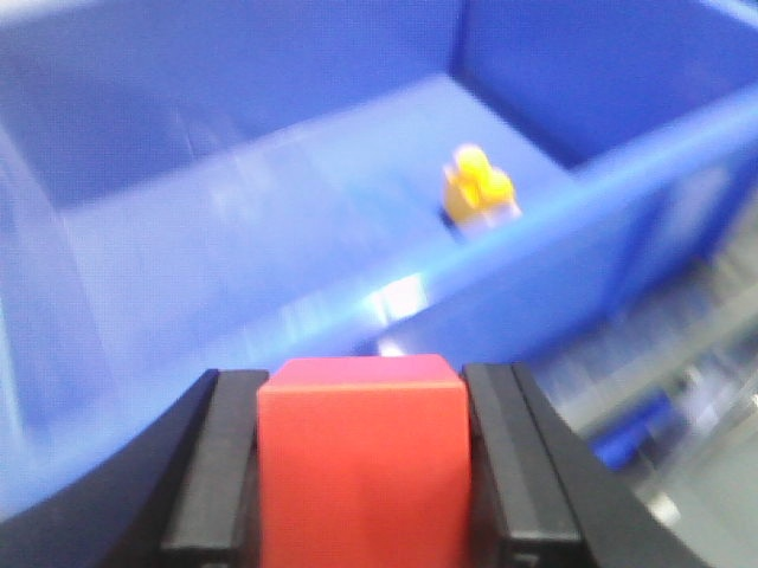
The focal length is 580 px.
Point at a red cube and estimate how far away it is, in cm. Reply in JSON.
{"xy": [361, 450], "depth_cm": 9.6}
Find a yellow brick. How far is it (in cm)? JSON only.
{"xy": [476, 191], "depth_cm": 45.1}
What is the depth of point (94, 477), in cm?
7.9
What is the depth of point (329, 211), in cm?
50.0
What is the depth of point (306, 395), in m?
0.10
